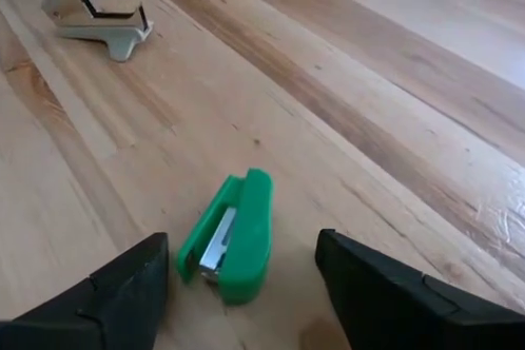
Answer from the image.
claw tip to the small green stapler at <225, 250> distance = 2.2 cm
